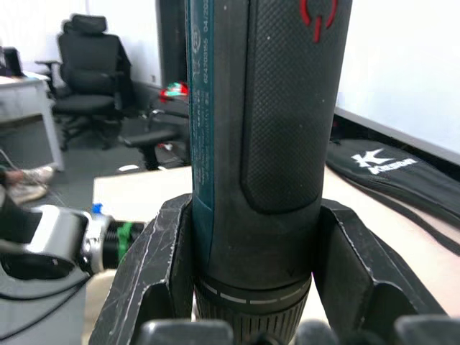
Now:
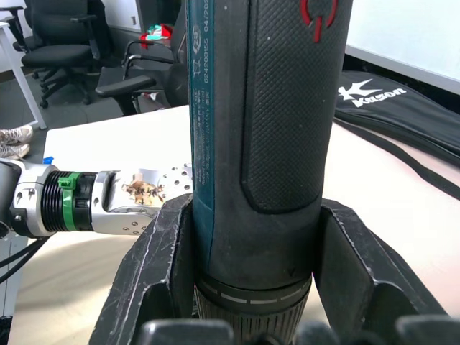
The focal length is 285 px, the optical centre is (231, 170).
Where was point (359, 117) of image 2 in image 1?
[376, 183]
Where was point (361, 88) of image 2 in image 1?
[375, 156]
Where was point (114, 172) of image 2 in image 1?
hidden
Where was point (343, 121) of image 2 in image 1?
[361, 186]
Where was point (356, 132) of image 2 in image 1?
[373, 197]
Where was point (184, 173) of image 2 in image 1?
hidden
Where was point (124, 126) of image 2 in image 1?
[162, 179]
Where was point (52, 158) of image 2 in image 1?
[101, 205]
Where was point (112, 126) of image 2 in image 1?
[151, 179]
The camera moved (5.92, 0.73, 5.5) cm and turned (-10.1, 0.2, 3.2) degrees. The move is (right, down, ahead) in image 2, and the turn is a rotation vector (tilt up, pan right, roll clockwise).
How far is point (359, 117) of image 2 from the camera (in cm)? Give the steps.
Match in image 1: (376, 183)
Lens distortion: small
Corrected for the turn = (376, 183) rotated by (10.1, -0.2, -3.2) degrees = (375, 124)
Disparity in x = 375 - 359 = 16 px
Pixels from centre = 375 - 231 = 144 px
Depth = (focal length · move right - pixels from centre · move ahead) / disparity = (285 · 5.92 - 144 · 5.5) / 16 = (1687.2 - 792) / 16 = 895.2 / 16 = 56.0 cm
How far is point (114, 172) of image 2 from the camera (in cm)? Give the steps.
Match in image 1: hidden, so can't triangulate
Estimated depth ≈ 26.0 cm
